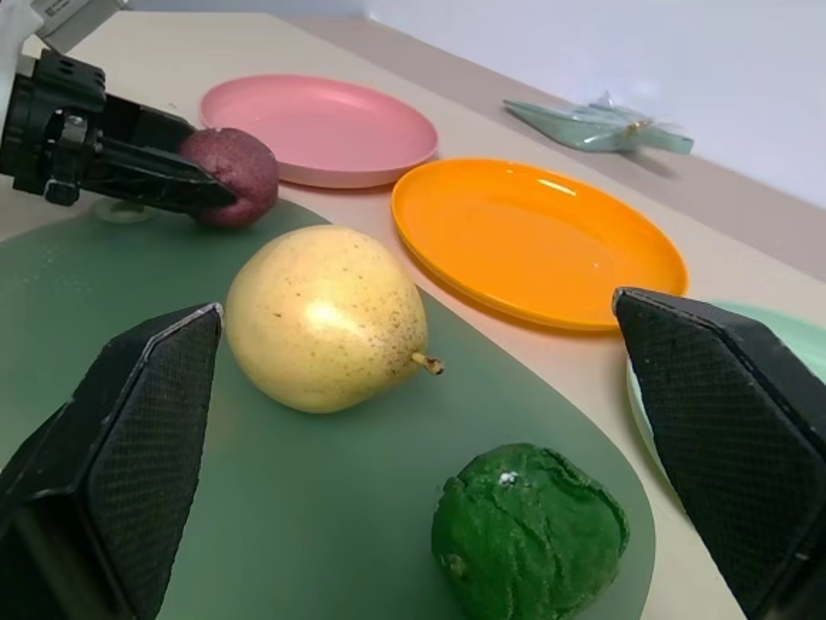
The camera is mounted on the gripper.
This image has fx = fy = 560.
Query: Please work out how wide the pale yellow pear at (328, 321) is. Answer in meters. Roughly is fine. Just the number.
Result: 0.07
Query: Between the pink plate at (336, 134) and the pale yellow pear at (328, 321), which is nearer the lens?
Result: pale yellow pear
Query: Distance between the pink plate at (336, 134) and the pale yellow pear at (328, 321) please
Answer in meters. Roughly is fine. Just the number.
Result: 0.31
